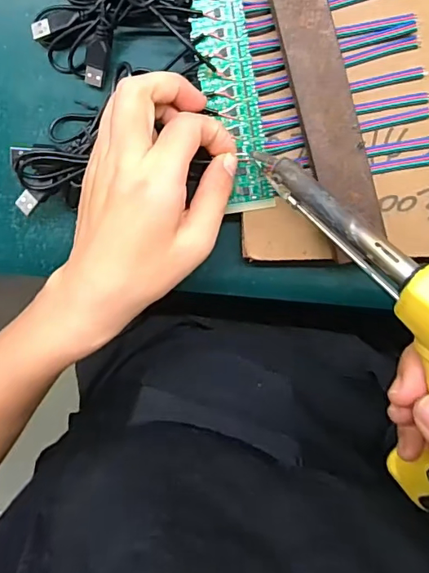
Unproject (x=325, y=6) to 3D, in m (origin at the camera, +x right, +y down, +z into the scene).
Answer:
(0.062, -0.154, 0.242)

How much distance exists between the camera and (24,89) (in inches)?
11.90

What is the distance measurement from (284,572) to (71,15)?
0.304 m

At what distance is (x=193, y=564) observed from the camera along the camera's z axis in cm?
22.0

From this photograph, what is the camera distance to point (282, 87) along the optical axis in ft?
0.887

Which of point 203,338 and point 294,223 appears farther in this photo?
point 203,338

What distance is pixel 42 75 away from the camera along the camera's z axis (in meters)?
0.297

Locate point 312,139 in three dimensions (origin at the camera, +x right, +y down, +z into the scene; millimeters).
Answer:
(55, -83, 261)

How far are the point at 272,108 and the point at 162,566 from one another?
0.219 metres

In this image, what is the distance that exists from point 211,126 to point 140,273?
0.287 feet

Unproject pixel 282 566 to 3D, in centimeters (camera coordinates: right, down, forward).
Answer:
(2.7, 10.6, 23.8)

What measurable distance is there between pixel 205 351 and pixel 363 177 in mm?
208

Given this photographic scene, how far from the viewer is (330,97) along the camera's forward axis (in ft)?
0.837

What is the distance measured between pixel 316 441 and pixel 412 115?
207 mm

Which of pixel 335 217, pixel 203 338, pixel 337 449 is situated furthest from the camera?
pixel 203 338

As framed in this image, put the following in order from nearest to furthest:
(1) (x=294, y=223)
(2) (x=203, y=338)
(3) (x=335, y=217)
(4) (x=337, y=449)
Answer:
(3) (x=335, y=217), (1) (x=294, y=223), (4) (x=337, y=449), (2) (x=203, y=338)

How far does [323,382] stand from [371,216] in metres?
0.166

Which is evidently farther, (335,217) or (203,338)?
(203,338)

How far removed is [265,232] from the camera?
29.7cm

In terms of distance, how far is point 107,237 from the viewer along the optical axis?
247 mm

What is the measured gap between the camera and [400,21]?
0.255 m

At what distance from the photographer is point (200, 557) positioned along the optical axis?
22.4 centimetres
